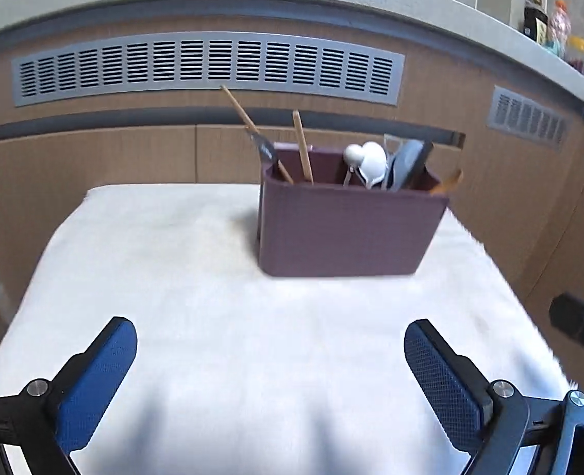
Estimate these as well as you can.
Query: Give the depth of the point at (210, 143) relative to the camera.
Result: Depth: 0.426 m.
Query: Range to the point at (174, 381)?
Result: I'd estimate 0.204 m.
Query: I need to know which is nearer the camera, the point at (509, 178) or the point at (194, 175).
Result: It looks like the point at (194, 175) is nearer.
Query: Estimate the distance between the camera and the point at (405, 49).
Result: Roughly 0.380 m.
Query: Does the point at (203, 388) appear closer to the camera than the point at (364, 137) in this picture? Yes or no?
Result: yes
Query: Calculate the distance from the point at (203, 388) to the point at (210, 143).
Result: It comes to 0.333 m.
